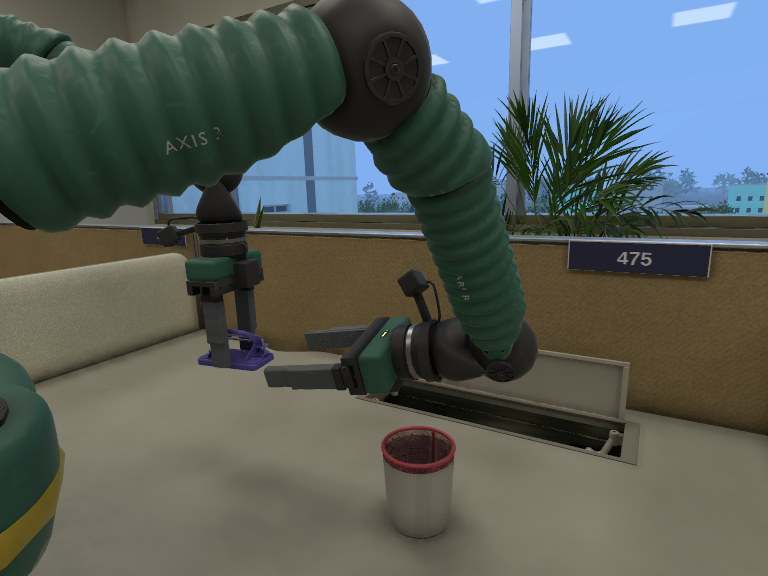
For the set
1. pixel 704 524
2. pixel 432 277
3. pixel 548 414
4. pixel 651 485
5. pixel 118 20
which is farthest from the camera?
pixel 118 20

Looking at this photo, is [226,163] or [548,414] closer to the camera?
[226,163]

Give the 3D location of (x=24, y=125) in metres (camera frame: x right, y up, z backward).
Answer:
(-0.167, 0.076, -0.216)

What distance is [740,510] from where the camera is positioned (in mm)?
570

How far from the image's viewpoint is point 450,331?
49.9 centimetres

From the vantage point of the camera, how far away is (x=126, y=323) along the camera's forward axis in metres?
1.180

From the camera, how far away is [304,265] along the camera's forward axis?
3.784 feet

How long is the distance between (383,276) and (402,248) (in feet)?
0.269

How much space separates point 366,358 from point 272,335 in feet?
2.679

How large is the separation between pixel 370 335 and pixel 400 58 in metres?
0.333

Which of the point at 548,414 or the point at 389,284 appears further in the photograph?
the point at 389,284

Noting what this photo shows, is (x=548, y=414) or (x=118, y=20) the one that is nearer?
(x=548, y=414)

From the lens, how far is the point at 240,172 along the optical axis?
0.932 feet

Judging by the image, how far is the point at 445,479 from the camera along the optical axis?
1.740 feet

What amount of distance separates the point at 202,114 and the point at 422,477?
0.428m

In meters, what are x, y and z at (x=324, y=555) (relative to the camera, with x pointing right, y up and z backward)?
(-0.066, -0.298, -0.519)

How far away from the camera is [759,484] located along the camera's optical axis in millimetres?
618

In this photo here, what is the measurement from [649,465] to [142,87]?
75.0 cm

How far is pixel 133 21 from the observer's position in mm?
3831

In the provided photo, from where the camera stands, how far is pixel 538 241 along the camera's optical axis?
0.858 metres

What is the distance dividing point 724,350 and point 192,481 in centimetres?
84.0

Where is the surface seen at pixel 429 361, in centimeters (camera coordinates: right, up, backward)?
(4.8, -7.8, -49.4)

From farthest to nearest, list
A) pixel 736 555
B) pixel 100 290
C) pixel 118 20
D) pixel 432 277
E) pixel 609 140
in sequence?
pixel 118 20 > pixel 609 140 > pixel 100 290 > pixel 432 277 > pixel 736 555
